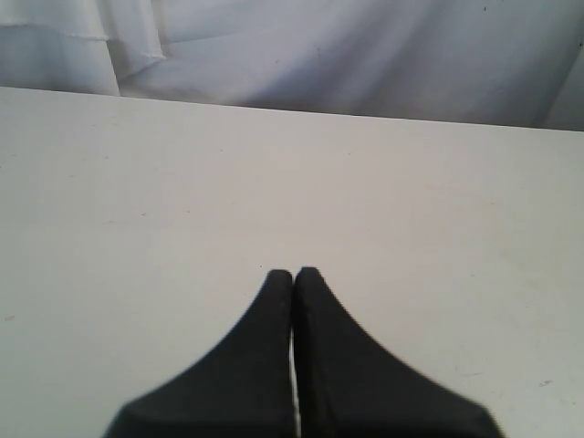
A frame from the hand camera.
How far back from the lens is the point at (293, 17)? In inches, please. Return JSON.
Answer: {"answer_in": 30.4}
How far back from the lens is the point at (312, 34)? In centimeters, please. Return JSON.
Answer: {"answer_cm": 78.5}
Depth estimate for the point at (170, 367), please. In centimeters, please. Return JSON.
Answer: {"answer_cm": 30.6}
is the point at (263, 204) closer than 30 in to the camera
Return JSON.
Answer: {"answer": true}
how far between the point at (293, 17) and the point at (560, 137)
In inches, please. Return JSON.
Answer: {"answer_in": 18.1}
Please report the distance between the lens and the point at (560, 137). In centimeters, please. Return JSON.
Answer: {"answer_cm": 66.1}
